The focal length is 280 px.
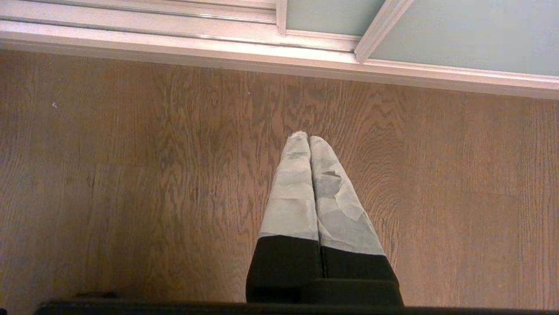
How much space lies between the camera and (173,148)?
1.861ft

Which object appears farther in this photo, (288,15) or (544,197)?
(544,197)

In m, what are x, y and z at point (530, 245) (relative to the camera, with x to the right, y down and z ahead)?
(0.534, 0.183, 0.593)

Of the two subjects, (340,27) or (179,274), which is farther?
(179,274)

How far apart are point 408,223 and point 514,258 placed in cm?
24.4

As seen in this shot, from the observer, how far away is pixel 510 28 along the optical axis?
39.9 cm

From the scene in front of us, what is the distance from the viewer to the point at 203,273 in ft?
1.834

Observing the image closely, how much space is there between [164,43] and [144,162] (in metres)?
0.233

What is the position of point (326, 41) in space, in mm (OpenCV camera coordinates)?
(86, -220, 525)

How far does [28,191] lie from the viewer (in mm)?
556

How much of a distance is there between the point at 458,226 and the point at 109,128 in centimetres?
75.1

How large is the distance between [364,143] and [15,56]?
2.415 ft

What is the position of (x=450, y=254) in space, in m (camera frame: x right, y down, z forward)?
(0.358, 0.201, 0.586)

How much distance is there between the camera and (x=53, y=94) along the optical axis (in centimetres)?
56.7

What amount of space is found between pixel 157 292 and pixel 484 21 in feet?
2.351

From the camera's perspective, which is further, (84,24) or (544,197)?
(544,197)

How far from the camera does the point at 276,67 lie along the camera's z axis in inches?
22.40

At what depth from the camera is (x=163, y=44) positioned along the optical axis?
528mm

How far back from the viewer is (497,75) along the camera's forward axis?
1.788 ft

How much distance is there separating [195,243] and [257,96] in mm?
322

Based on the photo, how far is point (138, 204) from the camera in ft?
1.838
